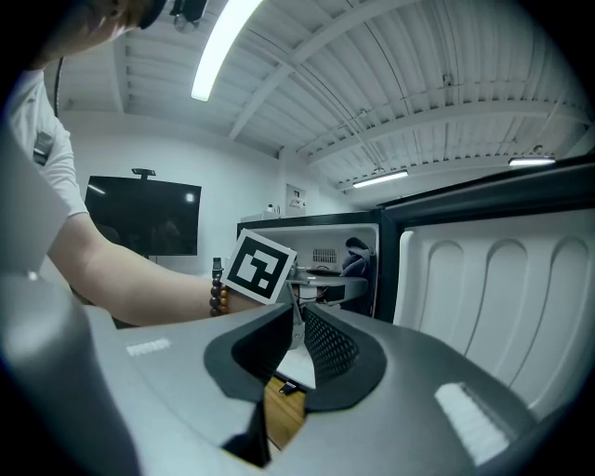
Between pixel (181, 168) and pixel (317, 198), how much farther out is the latter?
Options: 2.23 m | 3.15 m | 4.45 m | 1.58 m
1.58 m
What margin of depth does pixel (273, 179) have over pixel (280, 249)?
Options: 4.72 m | 2.23 m | 10.00 m
2.23 m
What's farther from the viewpoint: pixel (247, 147) or pixel (362, 118)?
Options: pixel (247, 147) | pixel (362, 118)
pixel (247, 147)
Tell me how far it is between pixel (280, 249) and pixel (260, 208).
Options: 13.29 m | 2.17 m | 3.97 m | 7.27 m
2.17 m
What's the length of the vector from pixel (247, 147) to pixel (181, 168)?
Options: 1.11 m | 1.65 m | 0.75 m | 2.44 m
1.11 m
What's the camera depth reading for pixel (260, 208)?
Options: 3.28 m | 2.18 m
2.18 m
